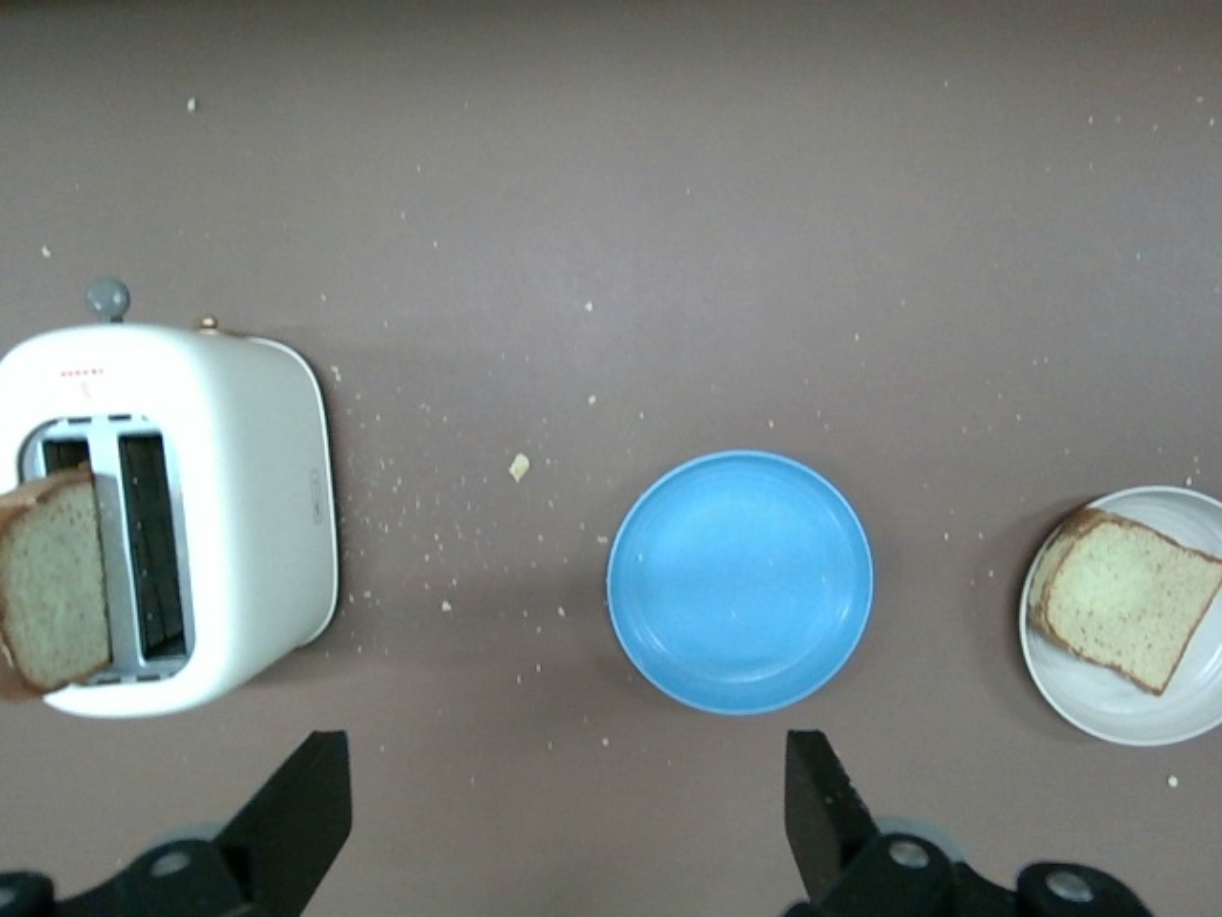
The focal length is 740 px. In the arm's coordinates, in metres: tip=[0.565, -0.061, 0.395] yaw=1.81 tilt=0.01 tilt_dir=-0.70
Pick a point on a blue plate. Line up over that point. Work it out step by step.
Blue plate: at (739, 574)
Spot straight below the gripper: (609, 498)
Offset right in the image ~ 0.099 m
Offset up in the image ~ -0.060 m
Image right, in the arm's axes = (cos(yaw), sin(yaw)) = (cos(1.81), sin(1.81)) = (-0.237, 0.972)
Image up, in the arm's axes = (-sin(yaw), cos(yaw)) = (-0.972, -0.237)
Move = offset right * image right + offset up * image up = 0.099 * (-0.237, 0.972) + (-0.060) * (-0.972, -0.237) = (0.035, 0.110) m
Goal = tip + move = (0.565, -0.061) + (0.035, 0.110) = (0.600, 0.049) m
Length of the move = sqrt(0.035**2 + 0.110**2) = 0.115 m
Lined up to begin with (within 0.02 m)? 0.115 >= 0.02, so no
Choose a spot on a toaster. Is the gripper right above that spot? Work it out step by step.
Toaster: at (197, 425)
Spot straight below the gripper: (609, 498)
Offset right in the image ~ -0.220 m
Offset up in the image ~ 0.067 m
Image right, in the arm's axes = (cos(yaw), sin(yaw)) = (cos(1.81), sin(1.81)) = (-0.237, 0.972)
Image up, in the arm's axes = (-sin(yaw), cos(yaw)) = (-0.972, -0.237)
Move = offset right * image right + offset up * image up = -0.220 * (-0.237, 0.972) + 0.067 * (-0.972, -0.237) = (-0.013, -0.230) m
Goal = tip + move = (0.565, -0.061) + (-0.013, -0.230) = (0.552, -0.291) m
Length of the move = sqrt((-0.013)**2 + (-0.230)**2) = 0.230 m
Lined up (within 0.02 m)? 0.230 >= 0.02, so no
